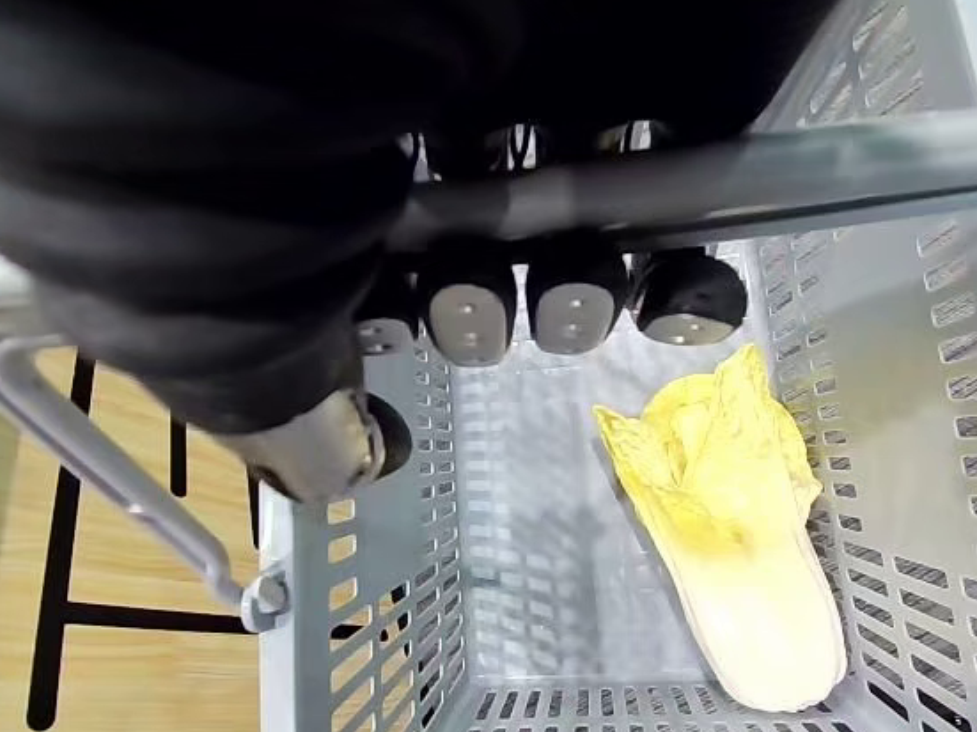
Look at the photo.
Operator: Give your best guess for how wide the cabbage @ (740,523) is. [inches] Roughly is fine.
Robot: Looks like 3 inches.
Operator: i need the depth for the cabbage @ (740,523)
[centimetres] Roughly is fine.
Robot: The cabbage @ (740,523) sits about 26 centimetres away.
